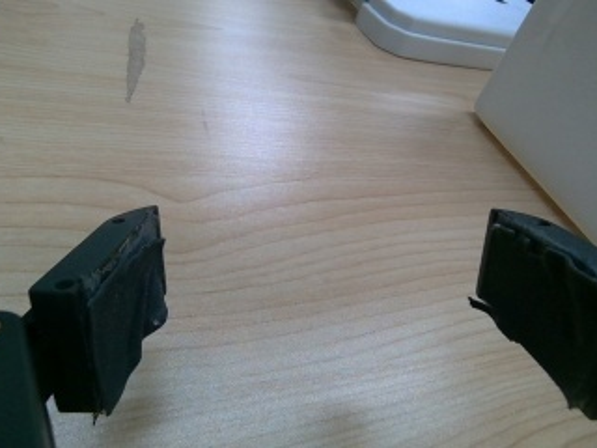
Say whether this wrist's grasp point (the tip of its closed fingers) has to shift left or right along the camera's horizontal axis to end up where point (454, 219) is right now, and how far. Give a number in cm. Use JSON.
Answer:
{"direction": "right", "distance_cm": 6.8}

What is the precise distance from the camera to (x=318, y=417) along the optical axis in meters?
0.11

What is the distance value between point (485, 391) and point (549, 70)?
17.7cm

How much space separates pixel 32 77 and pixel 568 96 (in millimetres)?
264

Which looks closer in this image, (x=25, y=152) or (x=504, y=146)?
(x=25, y=152)

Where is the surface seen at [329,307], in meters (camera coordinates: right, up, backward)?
(0.010, -0.029, -0.140)

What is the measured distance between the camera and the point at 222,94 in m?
0.21

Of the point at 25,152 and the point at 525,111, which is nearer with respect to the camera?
the point at 25,152

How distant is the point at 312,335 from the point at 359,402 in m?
0.02

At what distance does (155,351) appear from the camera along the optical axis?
0.369 feet

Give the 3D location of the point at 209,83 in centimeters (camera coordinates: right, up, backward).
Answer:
(-4.8, 7.7, -21.8)

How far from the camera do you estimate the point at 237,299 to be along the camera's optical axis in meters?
0.13

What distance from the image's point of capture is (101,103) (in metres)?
0.18

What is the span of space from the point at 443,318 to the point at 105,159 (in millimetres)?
144

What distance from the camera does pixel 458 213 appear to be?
0.20m

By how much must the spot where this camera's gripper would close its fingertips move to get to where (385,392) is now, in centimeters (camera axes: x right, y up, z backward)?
(2.1, -4.9, -1.2)

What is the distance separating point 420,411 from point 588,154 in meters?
0.16

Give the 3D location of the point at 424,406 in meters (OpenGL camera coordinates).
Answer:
(0.038, -0.056, -0.125)

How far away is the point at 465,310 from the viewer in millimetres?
157

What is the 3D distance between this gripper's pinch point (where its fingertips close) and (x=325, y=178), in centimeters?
8.1

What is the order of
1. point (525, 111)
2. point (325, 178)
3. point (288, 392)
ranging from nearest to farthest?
point (288, 392) < point (325, 178) < point (525, 111)

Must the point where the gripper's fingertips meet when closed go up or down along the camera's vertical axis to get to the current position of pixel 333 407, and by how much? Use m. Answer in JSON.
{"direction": "down", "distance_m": 0.051}

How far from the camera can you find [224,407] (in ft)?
0.35

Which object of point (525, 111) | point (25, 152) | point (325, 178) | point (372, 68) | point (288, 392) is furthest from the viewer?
point (372, 68)

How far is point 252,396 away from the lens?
0.11 m

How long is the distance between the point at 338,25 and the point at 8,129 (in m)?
0.26

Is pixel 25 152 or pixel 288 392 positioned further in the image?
pixel 25 152
